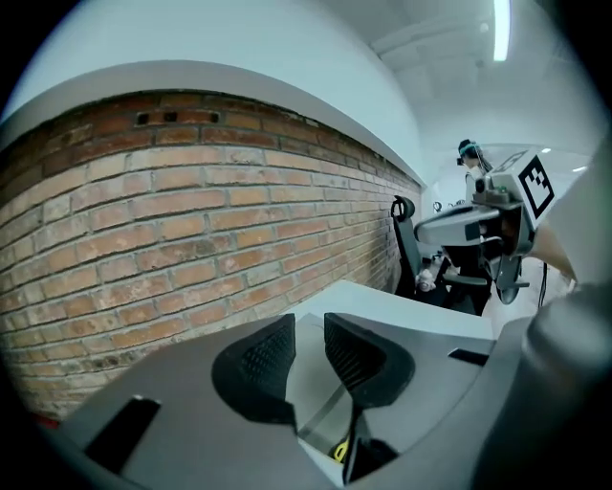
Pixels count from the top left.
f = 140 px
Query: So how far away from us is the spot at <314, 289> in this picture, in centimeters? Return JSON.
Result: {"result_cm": 55.5}
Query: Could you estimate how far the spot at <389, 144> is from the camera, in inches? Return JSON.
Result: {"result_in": 25.2}
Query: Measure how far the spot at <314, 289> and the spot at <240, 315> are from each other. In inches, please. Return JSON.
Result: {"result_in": 11.3}
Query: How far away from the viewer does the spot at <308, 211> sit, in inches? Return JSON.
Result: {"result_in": 19.8}
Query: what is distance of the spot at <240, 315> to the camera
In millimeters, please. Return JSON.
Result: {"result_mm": 375}
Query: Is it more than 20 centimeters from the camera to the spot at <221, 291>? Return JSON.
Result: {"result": true}
